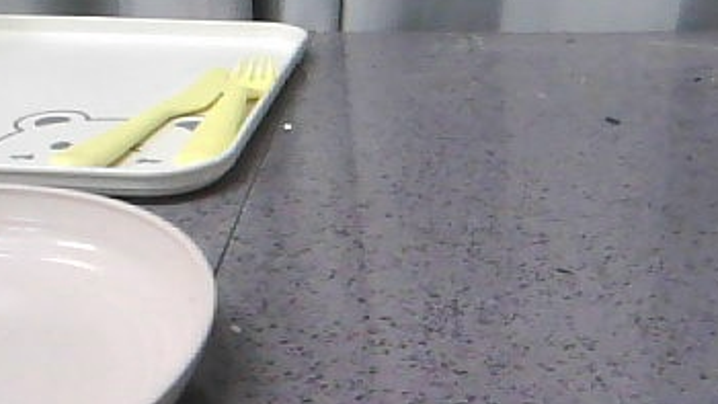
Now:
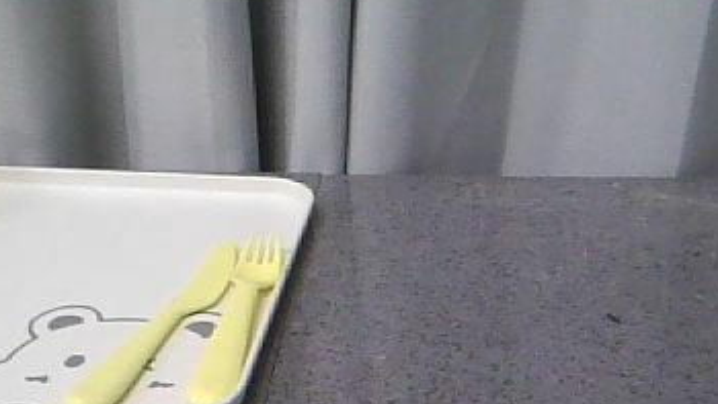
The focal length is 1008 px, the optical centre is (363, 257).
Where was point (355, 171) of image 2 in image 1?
[350, 28]
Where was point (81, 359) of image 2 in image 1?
[66, 144]
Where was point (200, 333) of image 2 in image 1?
[187, 127]
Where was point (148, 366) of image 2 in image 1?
[135, 148]
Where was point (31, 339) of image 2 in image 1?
[17, 131]
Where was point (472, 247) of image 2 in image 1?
[468, 77]
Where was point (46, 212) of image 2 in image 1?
[35, 52]
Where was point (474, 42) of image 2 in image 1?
out of view
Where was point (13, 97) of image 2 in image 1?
out of view
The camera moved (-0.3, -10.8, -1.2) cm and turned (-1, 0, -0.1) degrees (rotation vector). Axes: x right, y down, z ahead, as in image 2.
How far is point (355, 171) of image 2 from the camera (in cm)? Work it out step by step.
In image 1: (350, 28)
Lens distortion: small
With the camera's turn undone = (350, 28) rotated by (1, 0, 0.1) degrees = (350, 9)
Disparity in y = 9 - 171 = -162 px
Pixels from centre = 9 - 257 = -248 px
Depth = (focal length × move down - pixels from centre × move ahead) / disparity = (1008 × (-10.8) - (-248) × (-1.2)) / (-162) = (-10886.4 - 297.6) / (-162) = -11184 / (-162) = 69.0 cm
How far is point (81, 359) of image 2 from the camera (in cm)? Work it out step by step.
In image 1: (66, 144)
Lens distortion: small
With the camera's turn undone = (66, 144) rotated by (1, 0, 0.1) degrees = (66, 126)
Disparity in y = 126 - 359 = -233 px
Pixels from centre = 126 - 257 = -131 px
Depth = (focal length × move down - pixels from centre × move ahead) / disparity = (1008 × (-10.8) - (-131) × (-1.2)) / (-233) = (-10886.4 - 157.2) / (-233) = -11043.6 / (-233) = 47.4 cm
